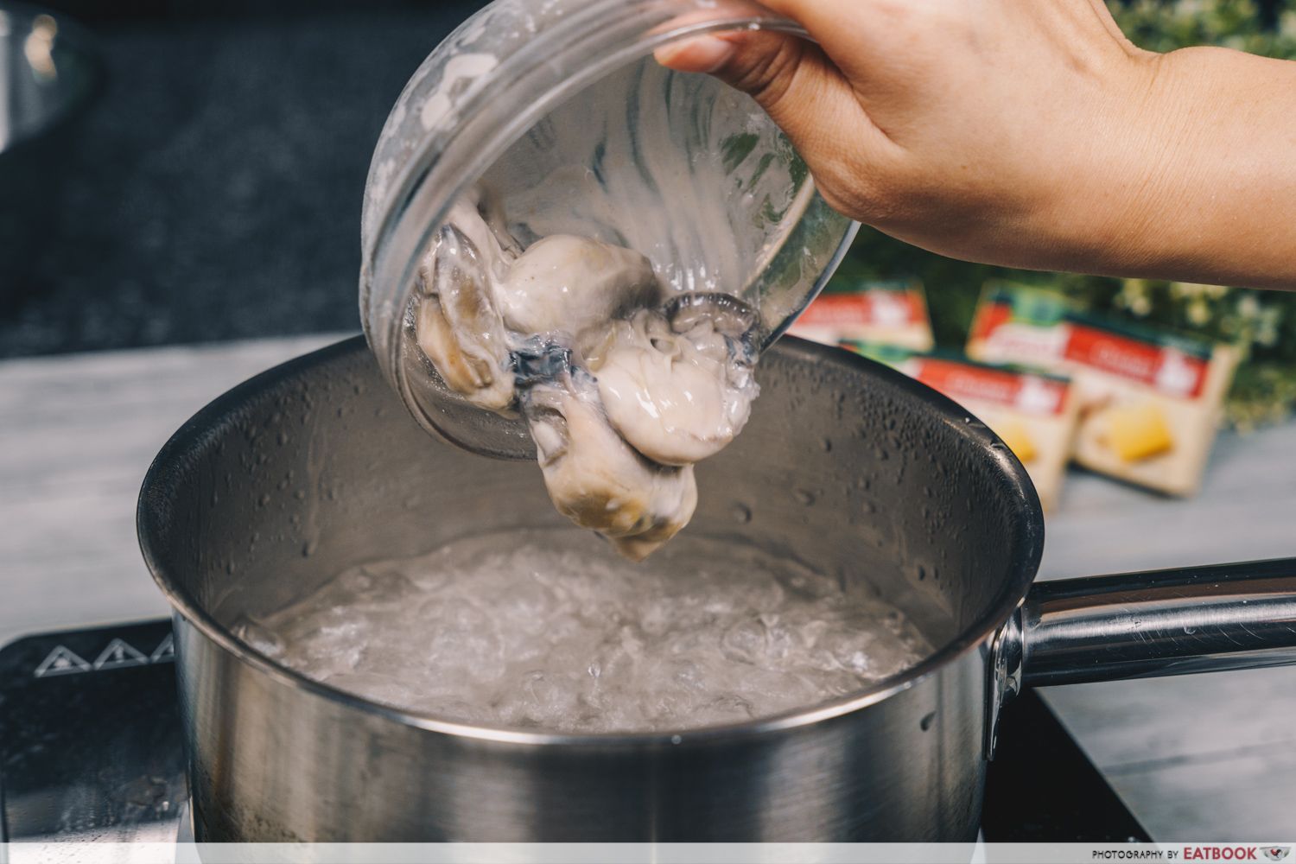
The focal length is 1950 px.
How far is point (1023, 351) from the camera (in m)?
0.668
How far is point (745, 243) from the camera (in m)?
0.458
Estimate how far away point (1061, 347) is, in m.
0.665
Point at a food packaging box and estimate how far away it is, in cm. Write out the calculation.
Pixel: (1116, 383)
Edges: (981, 300), (1212, 441)
Size in the image = √((1212 − 981)² + (441 − 300)²) = 271 px
Real size ≈ 9.0 cm
Distance from the camera = focal length × real size / size in the image = 1950 × 9.0 / 271 = 64.8 cm
